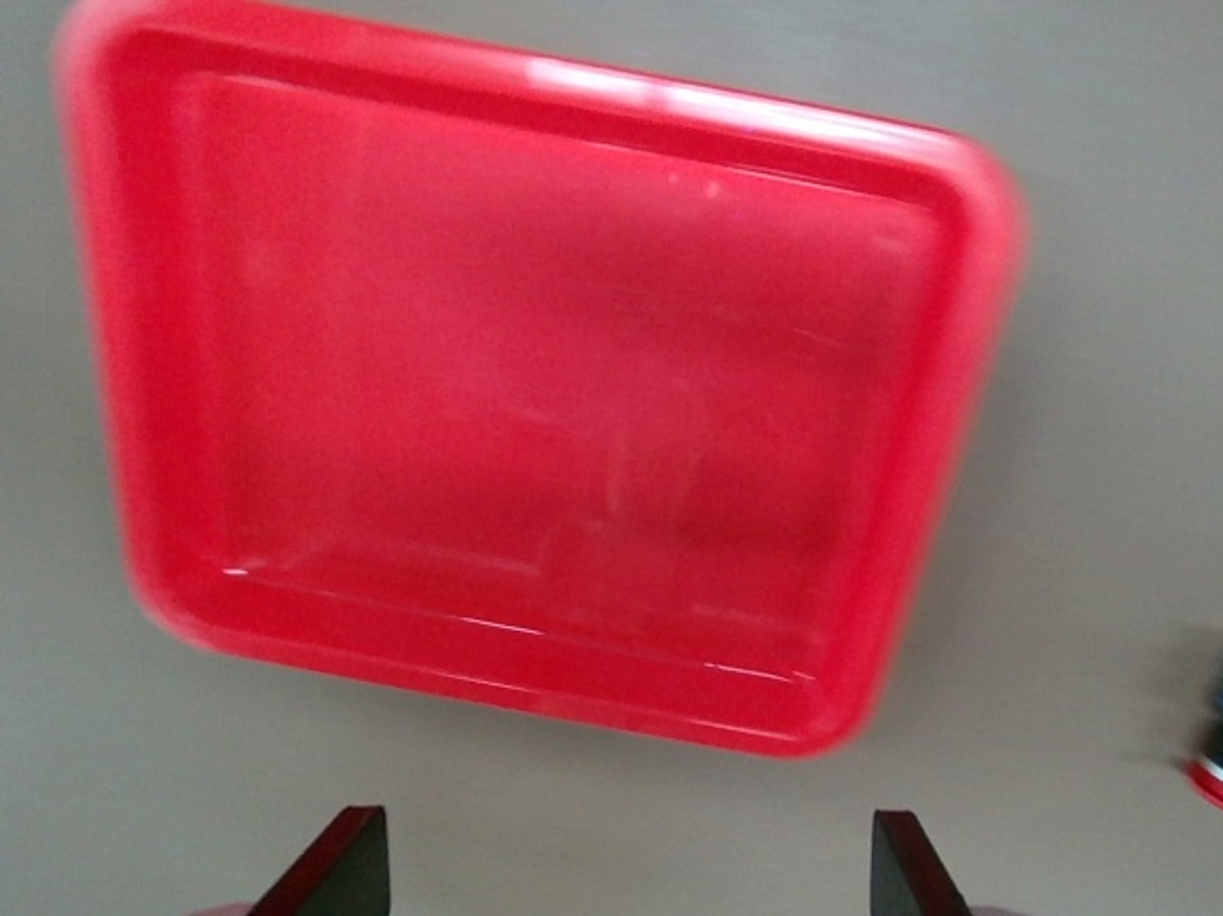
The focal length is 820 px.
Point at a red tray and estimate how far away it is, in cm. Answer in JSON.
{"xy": [542, 381], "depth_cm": 34.0}
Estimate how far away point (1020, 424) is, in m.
0.33
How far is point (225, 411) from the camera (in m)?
0.35
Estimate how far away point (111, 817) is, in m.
0.46
